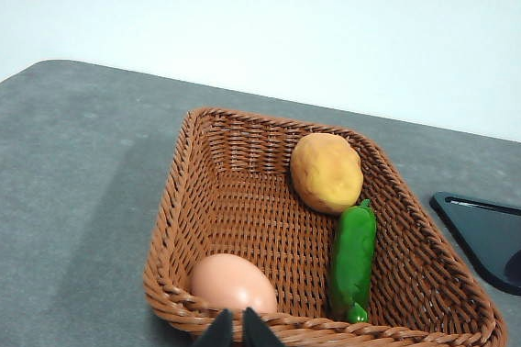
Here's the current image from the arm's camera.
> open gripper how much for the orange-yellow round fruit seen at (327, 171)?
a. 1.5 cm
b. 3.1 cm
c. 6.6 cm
c.
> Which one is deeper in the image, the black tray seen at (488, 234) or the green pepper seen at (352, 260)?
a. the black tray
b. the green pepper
a.
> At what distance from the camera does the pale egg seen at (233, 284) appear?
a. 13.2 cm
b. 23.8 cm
b.
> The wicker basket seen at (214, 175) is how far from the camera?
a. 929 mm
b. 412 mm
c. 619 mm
b.
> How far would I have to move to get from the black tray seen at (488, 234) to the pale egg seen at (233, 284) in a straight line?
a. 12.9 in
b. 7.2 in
a.
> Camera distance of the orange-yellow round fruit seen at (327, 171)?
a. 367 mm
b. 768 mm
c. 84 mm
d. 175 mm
a.
